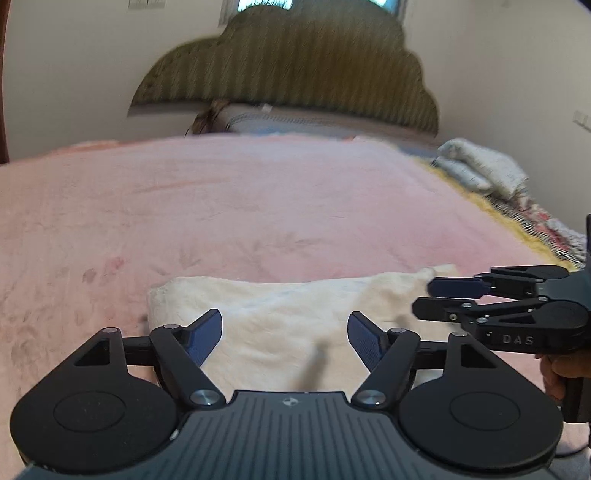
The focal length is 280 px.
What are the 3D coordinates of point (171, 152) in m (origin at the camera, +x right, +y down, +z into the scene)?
(-0.222, -0.159, 0.460)

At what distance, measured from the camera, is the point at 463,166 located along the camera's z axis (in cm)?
90.4

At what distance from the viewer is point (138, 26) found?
815 millimetres

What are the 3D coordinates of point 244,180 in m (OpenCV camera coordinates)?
(-0.076, -0.090, 0.422)

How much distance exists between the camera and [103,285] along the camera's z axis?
0.210m

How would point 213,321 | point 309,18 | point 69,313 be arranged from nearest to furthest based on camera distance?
point 213,321
point 69,313
point 309,18

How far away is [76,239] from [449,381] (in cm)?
33.2

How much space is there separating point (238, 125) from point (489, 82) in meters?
1.918

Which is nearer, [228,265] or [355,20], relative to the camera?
[228,265]

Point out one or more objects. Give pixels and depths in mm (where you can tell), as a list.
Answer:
- olive scalloped headboard (292, 70): 1237 mm
- pink blanket (254, 207): 365 mm
- pillow (292, 121)

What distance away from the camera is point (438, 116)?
1886 mm

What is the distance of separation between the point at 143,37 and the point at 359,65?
1.140m

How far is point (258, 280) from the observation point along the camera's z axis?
0.852 feet

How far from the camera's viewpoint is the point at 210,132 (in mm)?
1079

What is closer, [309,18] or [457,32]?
[309,18]

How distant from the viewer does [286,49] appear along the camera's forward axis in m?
1.157

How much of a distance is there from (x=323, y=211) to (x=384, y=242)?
0.094 metres

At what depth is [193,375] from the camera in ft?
0.223
